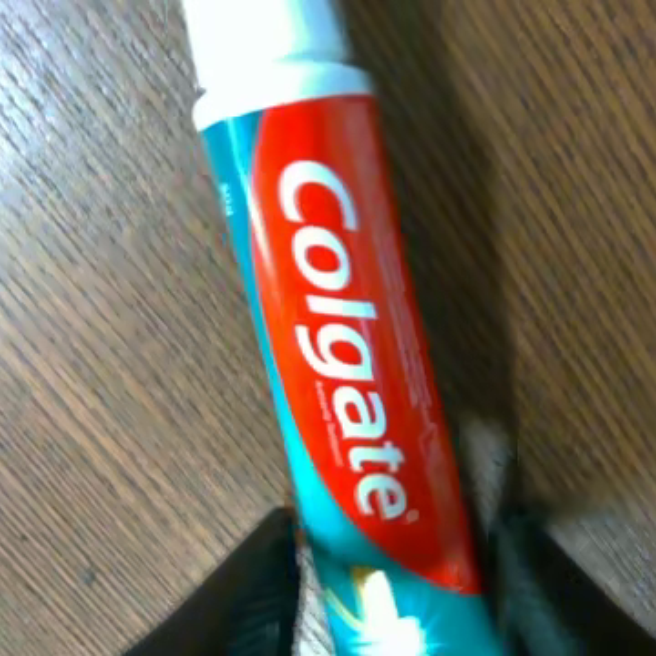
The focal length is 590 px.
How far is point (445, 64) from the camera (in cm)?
8.5
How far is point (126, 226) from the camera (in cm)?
9.3
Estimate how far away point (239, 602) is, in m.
0.065
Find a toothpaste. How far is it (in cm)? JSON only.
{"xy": [285, 108], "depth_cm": 7.0}
